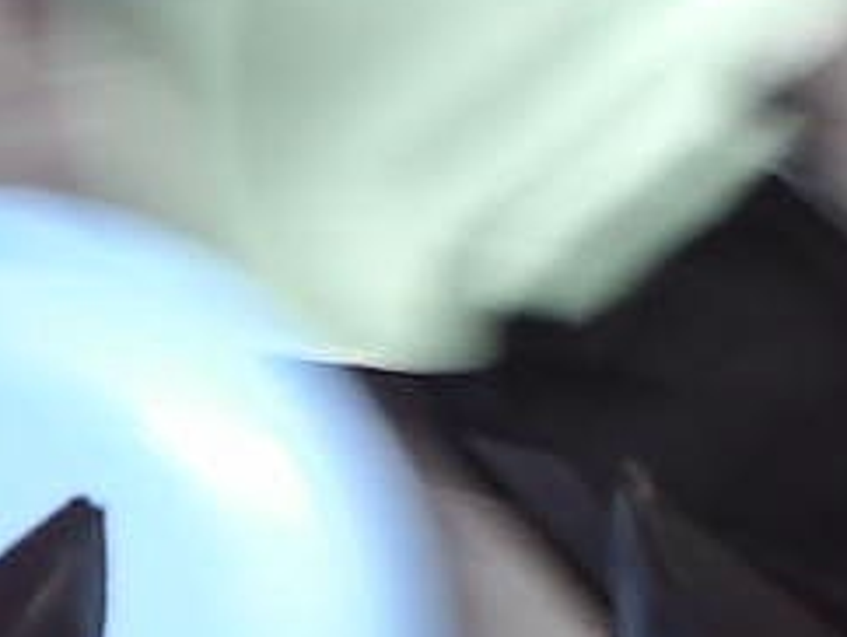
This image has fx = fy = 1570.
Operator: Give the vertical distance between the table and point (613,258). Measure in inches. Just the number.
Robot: 1.0
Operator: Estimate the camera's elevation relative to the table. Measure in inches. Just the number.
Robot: 13.2
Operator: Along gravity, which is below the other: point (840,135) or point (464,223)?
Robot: point (840,135)
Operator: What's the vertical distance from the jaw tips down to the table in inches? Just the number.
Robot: 8.4
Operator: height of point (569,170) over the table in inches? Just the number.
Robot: 1.3
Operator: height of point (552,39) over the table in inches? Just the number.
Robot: 2.2
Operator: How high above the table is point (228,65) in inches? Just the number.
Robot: 3.8
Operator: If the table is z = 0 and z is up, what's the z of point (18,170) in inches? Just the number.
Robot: 0.0
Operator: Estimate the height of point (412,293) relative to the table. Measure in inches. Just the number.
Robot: 1.9
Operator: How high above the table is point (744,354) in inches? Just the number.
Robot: 0.6
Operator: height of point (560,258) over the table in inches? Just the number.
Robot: 1.1
